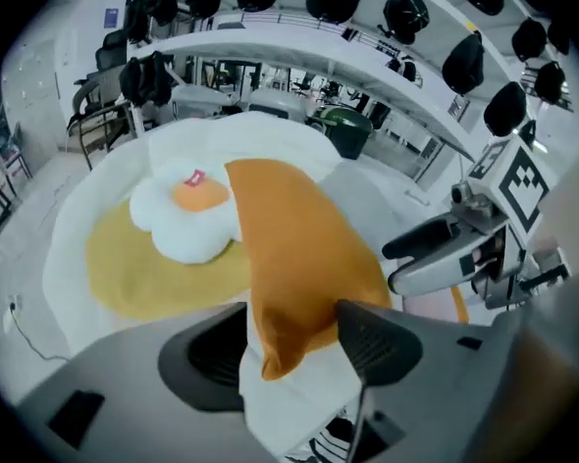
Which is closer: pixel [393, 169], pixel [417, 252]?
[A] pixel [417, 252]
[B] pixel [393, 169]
A
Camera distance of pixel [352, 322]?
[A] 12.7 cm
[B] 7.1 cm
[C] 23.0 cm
B
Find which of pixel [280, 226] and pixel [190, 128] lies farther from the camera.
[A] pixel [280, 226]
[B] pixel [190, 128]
B
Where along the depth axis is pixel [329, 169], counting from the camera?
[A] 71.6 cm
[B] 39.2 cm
B
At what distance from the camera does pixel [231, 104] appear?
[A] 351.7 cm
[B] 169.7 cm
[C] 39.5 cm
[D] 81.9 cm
D
